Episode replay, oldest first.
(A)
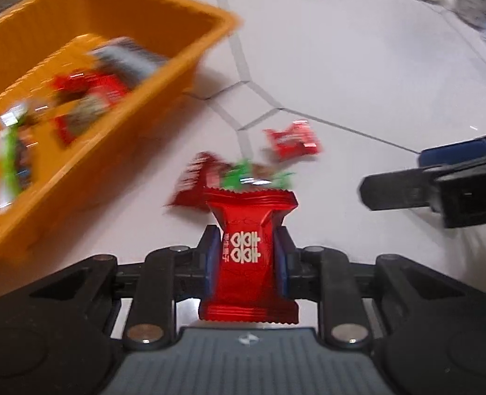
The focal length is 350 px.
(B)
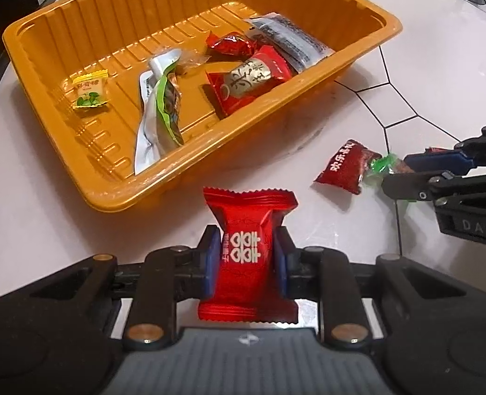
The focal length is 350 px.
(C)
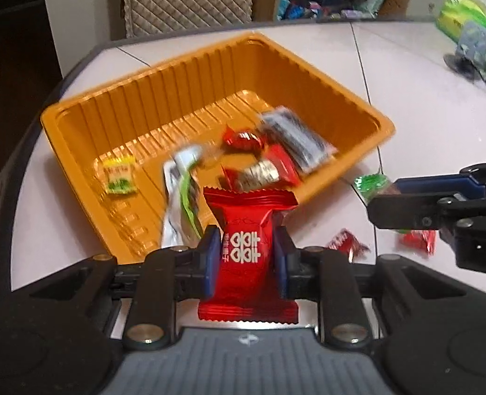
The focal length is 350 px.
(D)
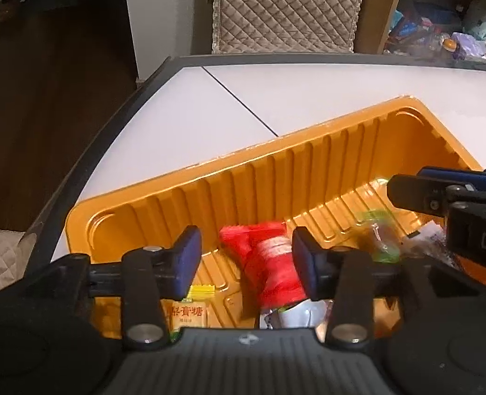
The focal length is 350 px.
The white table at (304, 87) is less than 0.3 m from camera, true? no
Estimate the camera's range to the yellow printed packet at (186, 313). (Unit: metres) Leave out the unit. 0.211
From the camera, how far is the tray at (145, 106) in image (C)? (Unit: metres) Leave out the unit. 0.346
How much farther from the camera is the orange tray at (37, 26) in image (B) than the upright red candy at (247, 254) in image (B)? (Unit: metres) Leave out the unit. 0.084
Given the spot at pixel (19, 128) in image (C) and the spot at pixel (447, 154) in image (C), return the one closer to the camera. spot at pixel (447, 154) in image (C)
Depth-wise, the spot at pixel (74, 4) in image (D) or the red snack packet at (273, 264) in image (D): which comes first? red snack packet at (273, 264) in image (D)
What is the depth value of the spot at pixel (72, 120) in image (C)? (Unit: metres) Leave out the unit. 0.300
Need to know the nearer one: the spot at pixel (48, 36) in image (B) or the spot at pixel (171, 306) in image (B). spot at pixel (171, 306) in image (B)
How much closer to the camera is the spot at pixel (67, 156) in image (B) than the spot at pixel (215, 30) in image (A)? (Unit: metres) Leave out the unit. 0.082
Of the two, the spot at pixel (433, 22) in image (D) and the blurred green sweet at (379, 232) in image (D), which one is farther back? spot at pixel (433, 22) in image (D)
